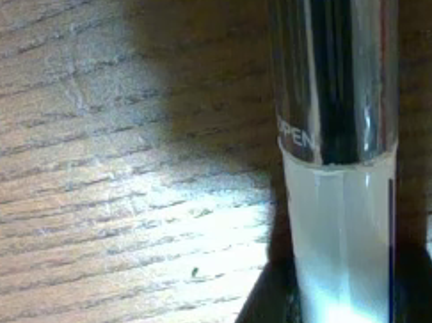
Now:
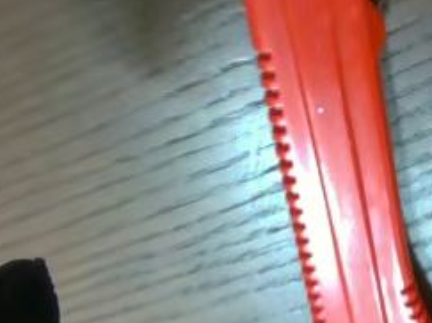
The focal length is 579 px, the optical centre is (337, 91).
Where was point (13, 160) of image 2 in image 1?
out of view
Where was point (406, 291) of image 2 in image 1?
out of view
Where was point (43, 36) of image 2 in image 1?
out of view
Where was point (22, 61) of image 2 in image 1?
out of view
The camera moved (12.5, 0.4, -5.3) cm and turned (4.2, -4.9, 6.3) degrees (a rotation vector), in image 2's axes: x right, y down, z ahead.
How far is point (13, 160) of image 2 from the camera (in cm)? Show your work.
Same point in image 1: out of view, so can't triangulate
Depth by eye ~ 13.9 cm
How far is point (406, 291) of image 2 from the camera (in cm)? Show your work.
Same point in image 1: out of view, so can't triangulate
Depth by eye ~ 13.3 cm
